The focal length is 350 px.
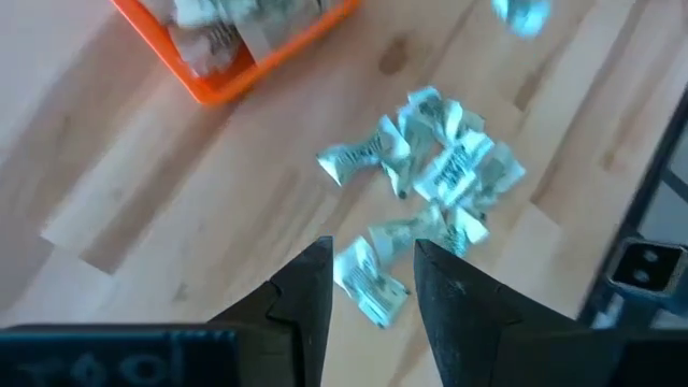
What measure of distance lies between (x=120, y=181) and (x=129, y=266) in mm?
50

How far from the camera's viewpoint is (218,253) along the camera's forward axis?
216mm

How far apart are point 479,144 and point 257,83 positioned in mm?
157

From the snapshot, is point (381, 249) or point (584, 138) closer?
point (381, 249)

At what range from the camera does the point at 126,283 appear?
0.662 ft

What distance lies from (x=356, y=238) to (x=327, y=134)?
0.07 meters

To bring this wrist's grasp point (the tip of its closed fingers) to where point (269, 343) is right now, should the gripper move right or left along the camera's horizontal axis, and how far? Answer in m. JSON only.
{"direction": "left", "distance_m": 0.020}

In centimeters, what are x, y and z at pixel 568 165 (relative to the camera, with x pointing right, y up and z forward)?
(18.8, 2.7, 29.3)

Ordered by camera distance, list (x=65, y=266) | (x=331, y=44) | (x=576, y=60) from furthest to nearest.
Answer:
1. (x=576, y=60)
2. (x=331, y=44)
3. (x=65, y=266)

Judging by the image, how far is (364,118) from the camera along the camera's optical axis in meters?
0.24

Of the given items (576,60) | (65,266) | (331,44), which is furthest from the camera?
(576,60)

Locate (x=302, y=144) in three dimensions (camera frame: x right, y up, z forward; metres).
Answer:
(-0.029, 0.035, 0.232)

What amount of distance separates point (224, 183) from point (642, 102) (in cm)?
37.4

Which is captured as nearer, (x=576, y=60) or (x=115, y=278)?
(x=115, y=278)

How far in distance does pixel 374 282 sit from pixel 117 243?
0.16m

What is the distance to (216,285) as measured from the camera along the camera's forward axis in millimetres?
215

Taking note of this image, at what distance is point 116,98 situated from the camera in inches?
7.98

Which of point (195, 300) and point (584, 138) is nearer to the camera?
point (195, 300)

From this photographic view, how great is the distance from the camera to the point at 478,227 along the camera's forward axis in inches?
9.85

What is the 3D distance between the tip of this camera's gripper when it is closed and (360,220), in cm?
13.2

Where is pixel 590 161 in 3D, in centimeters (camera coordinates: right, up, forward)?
(21.3, 3.1, 30.0)

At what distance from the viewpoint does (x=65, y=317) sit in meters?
0.19

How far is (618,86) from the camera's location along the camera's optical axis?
0.31 meters

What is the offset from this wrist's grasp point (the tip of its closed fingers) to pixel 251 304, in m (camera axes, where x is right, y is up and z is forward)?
(-0.028, -0.001, -0.044)

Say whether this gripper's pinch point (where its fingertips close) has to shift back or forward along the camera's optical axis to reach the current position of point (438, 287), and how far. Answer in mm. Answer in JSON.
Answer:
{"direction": "back", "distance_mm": 24}

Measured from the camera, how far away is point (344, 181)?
23.7cm

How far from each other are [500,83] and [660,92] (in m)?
0.18
